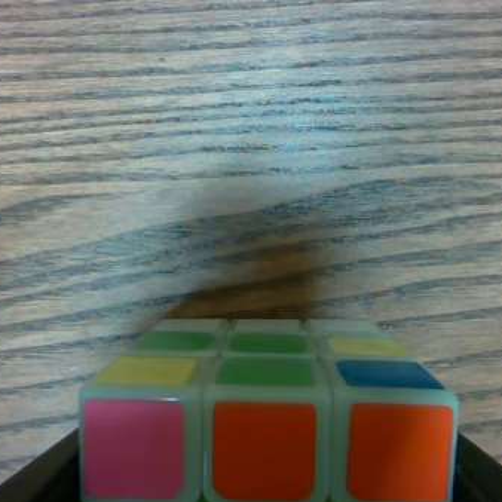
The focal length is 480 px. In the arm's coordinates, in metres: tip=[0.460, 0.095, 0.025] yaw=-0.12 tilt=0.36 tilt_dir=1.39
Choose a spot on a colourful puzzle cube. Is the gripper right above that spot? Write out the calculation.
Colourful puzzle cube: at (397, 413)
Going straight down, the gripper lands at: (257, 442)
Error right in the picture ≈ 0.020 m
Error up in the picture ≈ 0.017 m
Picture right, in the arm's axes = (cos(yaw), sin(yaw)) = (cos(-0.12), sin(-0.12)) = (0.993, -0.120)
Picture up, in the arm's axes = (-sin(yaw), cos(yaw)) = (0.120, 0.993)
Move = error right × picture right + error up × picture up = 0.020 × (0.993, -0.120) + 0.017 × (0.120, 0.993) = (0.022, 0.014) m
New position = tip + move = (0.460, 0.095) + (0.022, 0.014) = (0.482, 0.109) m
Distance to move = √(0.022² + 0.014²) = 0.026 m
Lined up (within 0.02 m)? 0.026 ≥ 0.02, so no
